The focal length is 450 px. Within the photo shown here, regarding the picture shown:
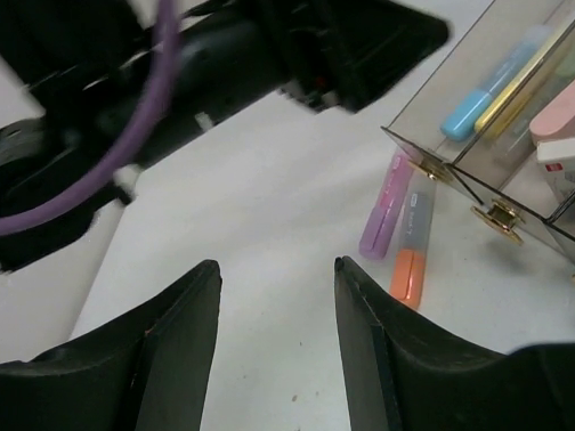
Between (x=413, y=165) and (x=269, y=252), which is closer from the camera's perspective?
(x=413, y=165)

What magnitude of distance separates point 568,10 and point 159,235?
0.582 m

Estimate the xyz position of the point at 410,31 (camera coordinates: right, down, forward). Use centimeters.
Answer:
(6.7, -10.0, 24.2)

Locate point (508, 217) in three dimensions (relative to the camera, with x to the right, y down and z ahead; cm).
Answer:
(14.1, 0.1, 28.4)

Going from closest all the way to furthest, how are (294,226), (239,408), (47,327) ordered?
(239,408), (294,226), (47,327)

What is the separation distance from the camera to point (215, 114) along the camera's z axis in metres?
0.247

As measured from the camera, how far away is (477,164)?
0.315 metres

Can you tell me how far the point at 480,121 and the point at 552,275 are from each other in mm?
133

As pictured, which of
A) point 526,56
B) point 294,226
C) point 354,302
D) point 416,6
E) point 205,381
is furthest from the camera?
point 416,6

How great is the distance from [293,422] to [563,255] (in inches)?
9.44

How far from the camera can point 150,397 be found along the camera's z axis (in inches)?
3.14

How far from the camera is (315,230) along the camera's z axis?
458 mm

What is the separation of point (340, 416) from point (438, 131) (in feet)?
0.818

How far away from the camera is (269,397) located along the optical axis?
15.78 inches

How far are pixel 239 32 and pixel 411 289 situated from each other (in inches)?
8.62

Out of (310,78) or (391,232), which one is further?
(391,232)

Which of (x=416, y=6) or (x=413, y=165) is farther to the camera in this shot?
(x=416, y=6)

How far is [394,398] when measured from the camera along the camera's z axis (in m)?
0.067

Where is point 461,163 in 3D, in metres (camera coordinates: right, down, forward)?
(0.121, -0.036, 0.310)

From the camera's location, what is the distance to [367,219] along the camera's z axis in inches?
15.74

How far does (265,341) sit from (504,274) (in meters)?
0.229

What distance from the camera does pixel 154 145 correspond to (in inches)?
9.65

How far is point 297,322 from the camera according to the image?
419 mm
